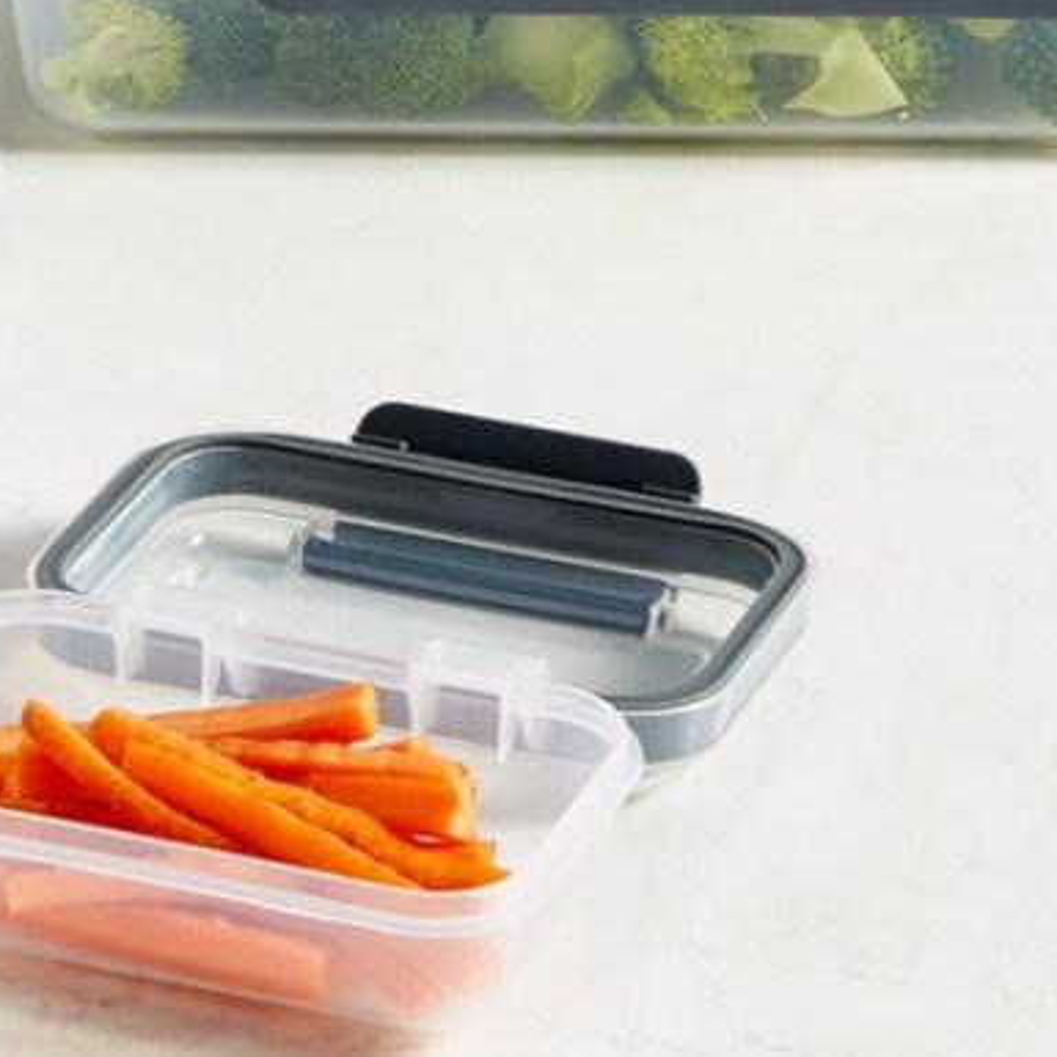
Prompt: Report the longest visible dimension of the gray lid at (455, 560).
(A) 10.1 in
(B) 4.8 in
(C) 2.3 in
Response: (B)

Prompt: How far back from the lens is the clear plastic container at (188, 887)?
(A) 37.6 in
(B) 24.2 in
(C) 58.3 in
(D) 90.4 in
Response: (A)

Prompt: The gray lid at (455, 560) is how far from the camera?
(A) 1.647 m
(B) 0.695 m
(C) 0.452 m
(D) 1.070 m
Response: (D)

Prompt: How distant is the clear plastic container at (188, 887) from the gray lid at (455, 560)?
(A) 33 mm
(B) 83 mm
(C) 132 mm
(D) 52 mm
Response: (C)

